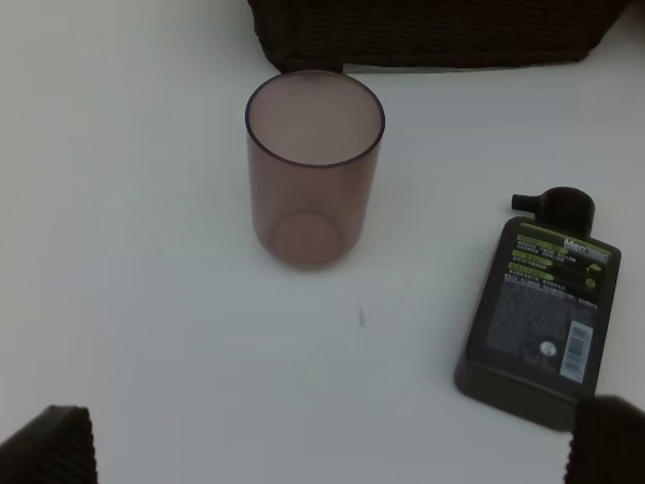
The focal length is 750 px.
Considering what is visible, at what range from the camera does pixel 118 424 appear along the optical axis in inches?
14.91

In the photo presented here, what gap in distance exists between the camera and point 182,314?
1.365 feet

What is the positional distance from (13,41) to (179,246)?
0.699 ft

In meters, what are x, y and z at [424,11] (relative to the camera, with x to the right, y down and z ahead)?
(0.065, -0.146, 0.481)

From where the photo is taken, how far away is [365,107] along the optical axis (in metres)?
0.389

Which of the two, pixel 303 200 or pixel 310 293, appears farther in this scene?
pixel 310 293

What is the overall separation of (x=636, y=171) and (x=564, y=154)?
1.82 inches

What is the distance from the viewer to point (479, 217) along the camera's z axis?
18.40 inches

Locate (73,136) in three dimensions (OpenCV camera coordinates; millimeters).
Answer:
(-159, -68, 484)

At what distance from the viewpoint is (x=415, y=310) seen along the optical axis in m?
0.427

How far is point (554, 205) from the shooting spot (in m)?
0.442

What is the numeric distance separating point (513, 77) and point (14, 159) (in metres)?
0.341

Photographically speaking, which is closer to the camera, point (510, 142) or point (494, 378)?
point (494, 378)

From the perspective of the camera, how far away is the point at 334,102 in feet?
1.316

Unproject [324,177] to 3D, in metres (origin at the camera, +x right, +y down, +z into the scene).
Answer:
(0.001, -0.031, 0.359)

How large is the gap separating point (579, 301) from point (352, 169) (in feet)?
0.457

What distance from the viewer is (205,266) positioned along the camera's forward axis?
0.434 meters

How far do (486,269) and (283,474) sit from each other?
6.66 inches

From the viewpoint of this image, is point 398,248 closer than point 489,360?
No

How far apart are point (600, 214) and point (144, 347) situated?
0.287m

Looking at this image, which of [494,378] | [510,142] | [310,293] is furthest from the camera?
[510,142]

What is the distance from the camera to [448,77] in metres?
0.535

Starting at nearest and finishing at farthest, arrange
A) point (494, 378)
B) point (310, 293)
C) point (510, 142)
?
point (494, 378) → point (310, 293) → point (510, 142)
